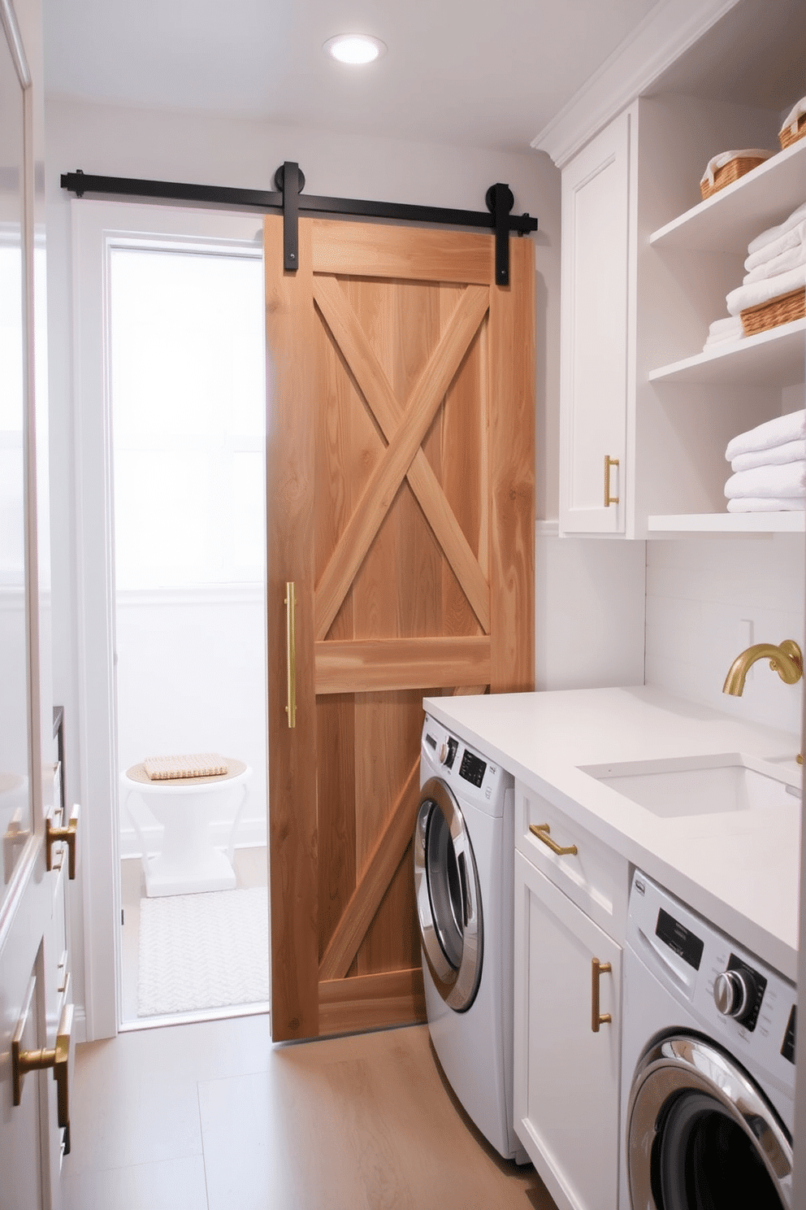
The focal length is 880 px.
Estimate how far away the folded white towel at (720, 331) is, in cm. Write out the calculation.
Opposite edges: (703, 347), (743, 334)
Real span: about 8.9 cm
Apparent span = sqrt((743 - 703)^2 + (347 - 334)^2) = 42 px
Depth = focal length * real span / apparent span = 880 * 8.9 / 42 = 186.5 cm
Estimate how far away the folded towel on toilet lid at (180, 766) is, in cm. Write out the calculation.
Opposite edges: (144, 769), (226, 763)
Real span: about 33.0 cm
Apparent span = sqrt((226 - 144)^2 + (769 - 763)^2) = 82 px
Depth = focal length * real span / apparent span = 880 * 33.0 / 82 = 354.1 cm
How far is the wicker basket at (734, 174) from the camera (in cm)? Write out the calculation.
Opposite edges: (701, 197), (764, 158)
Real span: about 14.6 cm
Apparent span = sqrt((764 - 701)^2 + (197 - 158)^2) = 74 px
Depth = focal length * real span / apparent span = 880 * 14.6 / 74 = 173.6 cm
